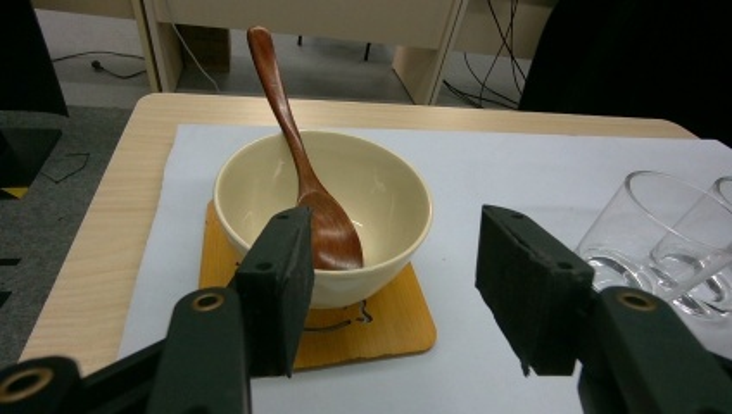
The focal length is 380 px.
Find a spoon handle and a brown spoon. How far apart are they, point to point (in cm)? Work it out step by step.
Spoon handle: pixel (258, 33), depth: about 24.4 cm
Brown spoon: pixel (337, 244), depth: about 22.4 cm
Offset in the image plane: about 14.6 cm
Depth offset = 24.4 - 22.4 = 2.0 cm
Total distance = sqrt(offset in the image plane^2 + depth offset^2) = sqrt(14.6^2 + 2.0^2) = 14.7 cm
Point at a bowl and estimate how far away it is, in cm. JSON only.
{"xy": [377, 185], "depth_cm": 25.8}
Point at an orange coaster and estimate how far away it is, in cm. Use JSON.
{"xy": [382, 328], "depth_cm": 22.6}
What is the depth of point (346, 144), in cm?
25.6
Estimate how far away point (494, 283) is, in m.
0.094
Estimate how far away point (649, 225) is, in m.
0.219
